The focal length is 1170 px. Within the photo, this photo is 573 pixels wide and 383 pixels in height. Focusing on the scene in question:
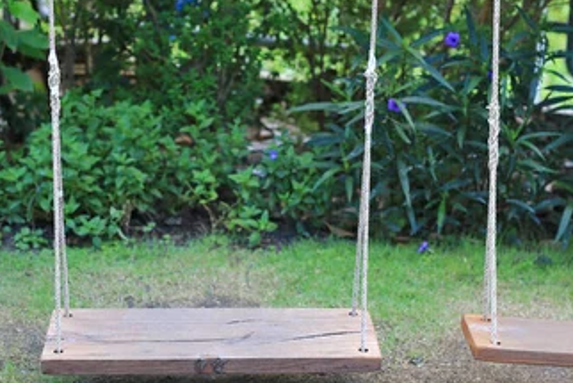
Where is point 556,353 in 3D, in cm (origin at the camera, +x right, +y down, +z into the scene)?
(81, 49, 358)

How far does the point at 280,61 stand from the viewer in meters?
6.48

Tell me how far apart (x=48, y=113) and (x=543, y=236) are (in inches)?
98.2

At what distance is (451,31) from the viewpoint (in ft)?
17.9

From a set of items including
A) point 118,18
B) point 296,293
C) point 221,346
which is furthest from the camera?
point 118,18

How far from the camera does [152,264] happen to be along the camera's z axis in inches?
200

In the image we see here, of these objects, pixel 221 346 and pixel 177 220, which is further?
pixel 177 220

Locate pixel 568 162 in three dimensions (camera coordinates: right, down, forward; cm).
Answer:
(137, -14, 579)

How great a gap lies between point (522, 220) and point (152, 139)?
5.80ft

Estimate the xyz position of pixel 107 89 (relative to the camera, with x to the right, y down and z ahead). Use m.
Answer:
(-0.94, -0.53, 6.13)

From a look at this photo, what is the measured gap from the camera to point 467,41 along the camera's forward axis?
5.43m

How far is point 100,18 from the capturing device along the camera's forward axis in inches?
241

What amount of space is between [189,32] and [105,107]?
0.57 metres

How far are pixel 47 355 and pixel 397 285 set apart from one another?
188 cm

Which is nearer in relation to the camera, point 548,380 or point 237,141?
point 548,380

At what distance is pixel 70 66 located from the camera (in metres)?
6.21

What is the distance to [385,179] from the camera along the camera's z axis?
5.30 m

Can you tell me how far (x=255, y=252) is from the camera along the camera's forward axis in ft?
17.4

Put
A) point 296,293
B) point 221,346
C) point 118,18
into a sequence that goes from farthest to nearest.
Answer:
point 118,18, point 296,293, point 221,346

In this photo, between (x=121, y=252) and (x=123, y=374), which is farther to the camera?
(x=121, y=252)

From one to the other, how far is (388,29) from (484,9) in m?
0.68

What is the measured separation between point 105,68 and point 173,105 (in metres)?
0.44

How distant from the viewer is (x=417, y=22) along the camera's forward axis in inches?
244
